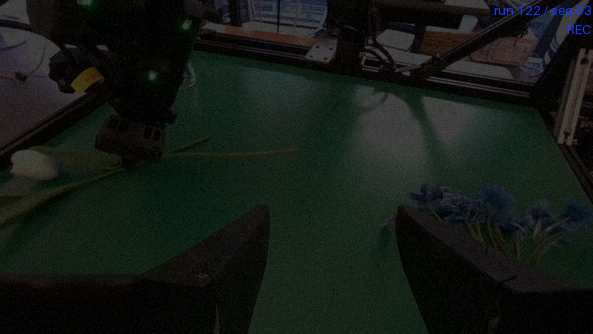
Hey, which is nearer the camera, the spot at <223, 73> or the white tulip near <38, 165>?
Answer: The white tulip near <38, 165>
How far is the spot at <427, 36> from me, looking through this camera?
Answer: 230.4 cm
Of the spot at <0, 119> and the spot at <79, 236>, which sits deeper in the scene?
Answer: The spot at <0, 119>
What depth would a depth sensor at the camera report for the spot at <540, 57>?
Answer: 261.2 cm
